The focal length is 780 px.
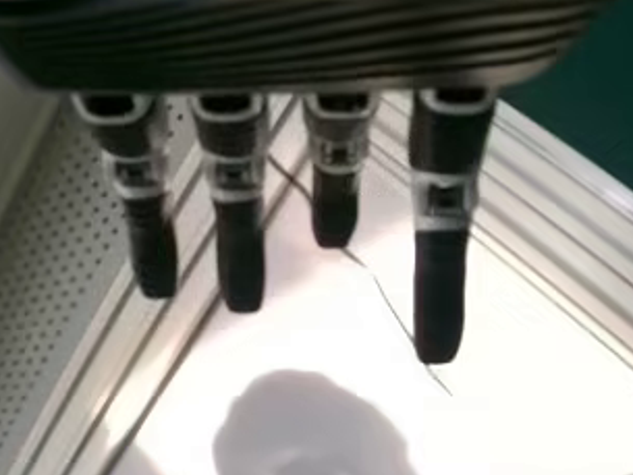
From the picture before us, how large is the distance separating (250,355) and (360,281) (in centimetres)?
14.6

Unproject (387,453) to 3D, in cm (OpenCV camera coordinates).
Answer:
(6.7, 19.9, 70.5)

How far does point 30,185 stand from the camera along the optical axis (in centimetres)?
96.6

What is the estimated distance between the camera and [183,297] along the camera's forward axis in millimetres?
836

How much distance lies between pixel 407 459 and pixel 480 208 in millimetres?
237

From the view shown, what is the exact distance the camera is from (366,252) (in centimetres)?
74.3

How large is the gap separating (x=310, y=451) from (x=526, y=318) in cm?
25.2

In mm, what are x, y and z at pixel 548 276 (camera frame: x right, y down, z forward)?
(196, 31, 644)

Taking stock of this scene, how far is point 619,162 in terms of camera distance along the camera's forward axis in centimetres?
61.7

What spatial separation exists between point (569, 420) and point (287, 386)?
0.282 metres

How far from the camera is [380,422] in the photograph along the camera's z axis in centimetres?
71.2

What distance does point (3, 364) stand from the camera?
3.193 ft

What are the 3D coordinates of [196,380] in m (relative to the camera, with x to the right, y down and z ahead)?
(-0.129, 0.154, 0.825)

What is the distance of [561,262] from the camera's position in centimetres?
63.9

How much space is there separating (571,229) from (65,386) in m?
0.612

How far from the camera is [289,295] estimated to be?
2.549 ft

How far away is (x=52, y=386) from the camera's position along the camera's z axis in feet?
3.025
